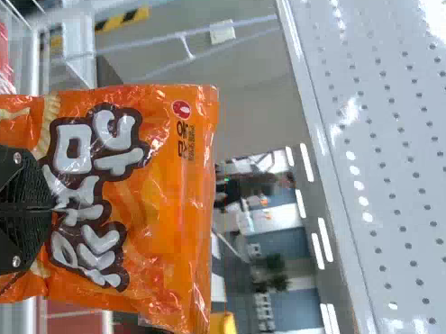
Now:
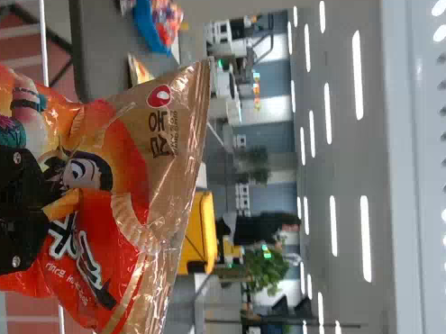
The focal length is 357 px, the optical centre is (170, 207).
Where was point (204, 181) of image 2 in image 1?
[223, 295]
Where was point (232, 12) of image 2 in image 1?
[234, 153]
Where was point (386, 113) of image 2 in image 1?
out of view
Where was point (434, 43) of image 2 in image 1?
[391, 311]
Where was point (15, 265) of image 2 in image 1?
on the gripper
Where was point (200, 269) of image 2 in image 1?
out of view
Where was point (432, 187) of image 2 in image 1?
out of view
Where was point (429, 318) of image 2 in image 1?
out of view
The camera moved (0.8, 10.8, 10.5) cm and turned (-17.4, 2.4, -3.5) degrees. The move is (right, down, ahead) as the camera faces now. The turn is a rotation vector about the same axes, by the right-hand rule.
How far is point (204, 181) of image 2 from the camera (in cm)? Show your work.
In image 1: (223, 295)
Lens distortion: small
Corrected for the turn = (223, 295) rotated by (17.4, -2.4, 3.5) degrees = (204, 187)
Disparity in y = 187 − 181 = 6 px, too small to triangulate
Depth by eye ≈ 654.7 cm
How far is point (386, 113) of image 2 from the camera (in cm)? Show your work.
In image 1: out of view, so can't triangulate
Depth by eye ≈ 22.5 cm
